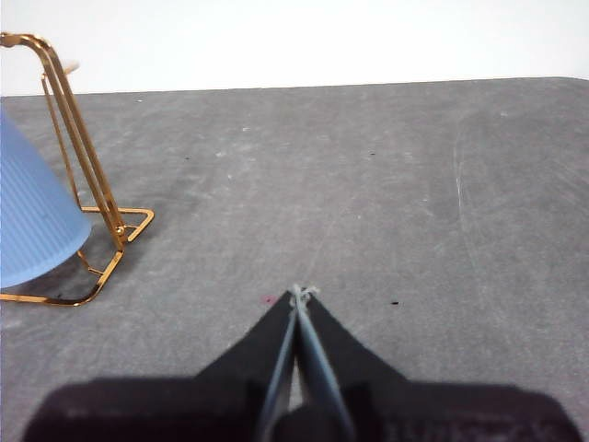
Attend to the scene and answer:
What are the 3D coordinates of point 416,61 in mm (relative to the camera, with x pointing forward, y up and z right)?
(696, 265, 191)

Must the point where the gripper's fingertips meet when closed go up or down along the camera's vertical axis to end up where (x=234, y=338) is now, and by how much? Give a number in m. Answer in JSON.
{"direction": "down", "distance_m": 0.051}

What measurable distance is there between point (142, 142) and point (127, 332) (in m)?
0.332

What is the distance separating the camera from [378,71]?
27.87 inches

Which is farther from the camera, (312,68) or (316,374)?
(312,68)

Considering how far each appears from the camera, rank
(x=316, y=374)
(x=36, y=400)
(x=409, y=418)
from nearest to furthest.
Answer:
(x=409, y=418)
(x=316, y=374)
(x=36, y=400)

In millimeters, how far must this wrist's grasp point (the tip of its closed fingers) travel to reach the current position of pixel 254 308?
164

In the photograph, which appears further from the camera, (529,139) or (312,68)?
(312,68)

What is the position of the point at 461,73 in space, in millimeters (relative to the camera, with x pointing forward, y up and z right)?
(704, 247, 269)

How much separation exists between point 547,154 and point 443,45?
308 mm

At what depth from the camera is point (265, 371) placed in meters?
0.081

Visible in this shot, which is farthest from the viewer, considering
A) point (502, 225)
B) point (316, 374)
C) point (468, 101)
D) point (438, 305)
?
point (468, 101)

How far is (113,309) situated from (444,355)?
22.4 centimetres

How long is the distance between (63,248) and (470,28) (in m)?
0.663

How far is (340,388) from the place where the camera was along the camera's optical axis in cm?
7.5

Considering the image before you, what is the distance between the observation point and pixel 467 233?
0.350 m

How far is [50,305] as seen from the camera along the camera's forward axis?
301 mm

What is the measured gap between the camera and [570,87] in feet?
2.138

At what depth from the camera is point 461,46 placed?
68.1 cm

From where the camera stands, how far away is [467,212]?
0.375 metres

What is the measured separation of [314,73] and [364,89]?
0.309 ft

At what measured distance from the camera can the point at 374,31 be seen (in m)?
0.675

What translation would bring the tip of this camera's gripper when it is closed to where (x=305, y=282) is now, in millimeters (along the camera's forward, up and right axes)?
(175, -21, 2)

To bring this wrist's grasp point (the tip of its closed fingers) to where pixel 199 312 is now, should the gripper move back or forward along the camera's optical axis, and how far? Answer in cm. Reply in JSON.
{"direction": "forward", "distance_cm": 15.5}

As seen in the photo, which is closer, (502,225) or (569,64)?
(502,225)

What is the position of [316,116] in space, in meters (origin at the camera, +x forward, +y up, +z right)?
(0.597, 0.149, 0.020)

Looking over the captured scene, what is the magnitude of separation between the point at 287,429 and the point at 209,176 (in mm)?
394
